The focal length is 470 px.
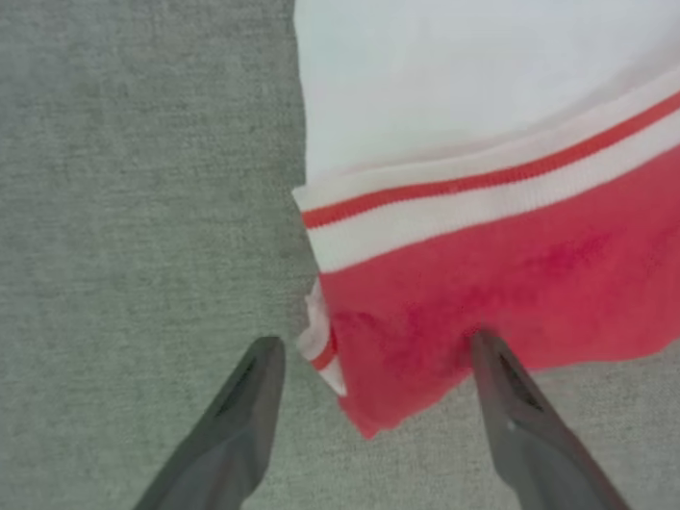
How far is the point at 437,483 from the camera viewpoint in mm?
153

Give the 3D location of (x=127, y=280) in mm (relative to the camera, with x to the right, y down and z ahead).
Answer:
(-59, 7, 136)

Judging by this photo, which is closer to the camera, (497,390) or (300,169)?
(497,390)

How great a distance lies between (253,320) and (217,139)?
0.05 metres

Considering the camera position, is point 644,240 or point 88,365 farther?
point 88,365

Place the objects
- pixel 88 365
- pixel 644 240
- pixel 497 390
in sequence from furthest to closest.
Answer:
1. pixel 88 365
2. pixel 644 240
3. pixel 497 390

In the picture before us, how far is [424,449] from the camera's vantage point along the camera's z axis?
0.489ft

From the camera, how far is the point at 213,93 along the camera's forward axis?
4.95 inches

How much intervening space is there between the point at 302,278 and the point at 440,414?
62mm

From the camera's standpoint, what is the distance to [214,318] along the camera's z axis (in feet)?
0.45

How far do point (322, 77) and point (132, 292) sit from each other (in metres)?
0.08

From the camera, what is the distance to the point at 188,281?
0.14 m

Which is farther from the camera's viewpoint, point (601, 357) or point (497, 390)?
point (601, 357)

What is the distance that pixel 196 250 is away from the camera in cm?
13.4

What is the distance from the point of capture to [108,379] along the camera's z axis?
143 mm

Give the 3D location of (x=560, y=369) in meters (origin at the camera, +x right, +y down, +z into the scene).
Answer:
(0.068, 0.036, 0.140)

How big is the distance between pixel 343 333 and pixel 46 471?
0.11m

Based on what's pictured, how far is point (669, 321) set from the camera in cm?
12.4

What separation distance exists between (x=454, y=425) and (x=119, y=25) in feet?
0.48

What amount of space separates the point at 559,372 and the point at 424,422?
45mm

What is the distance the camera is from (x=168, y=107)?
0.13 metres

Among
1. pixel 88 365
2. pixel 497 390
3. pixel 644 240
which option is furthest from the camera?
pixel 88 365

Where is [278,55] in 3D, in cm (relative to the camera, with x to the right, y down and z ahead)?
(-1.6, -5.1, 12.4)
